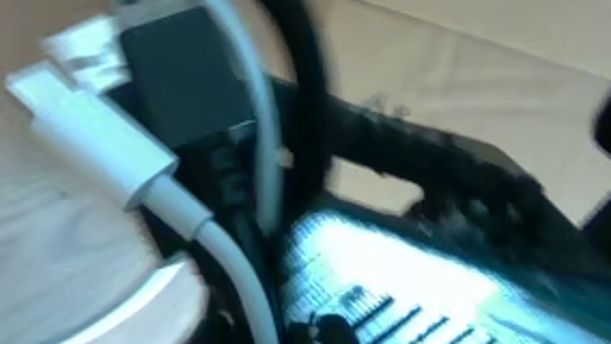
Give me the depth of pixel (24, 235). 16.4 in
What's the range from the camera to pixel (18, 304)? 17.3 in
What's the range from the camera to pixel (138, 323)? 25.6 in
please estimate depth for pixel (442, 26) 31.9 in
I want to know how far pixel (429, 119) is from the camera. 33.4 in
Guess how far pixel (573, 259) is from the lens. 5.9 in
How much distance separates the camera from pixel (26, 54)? 13.9 in
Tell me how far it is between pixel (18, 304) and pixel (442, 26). 22.1 in
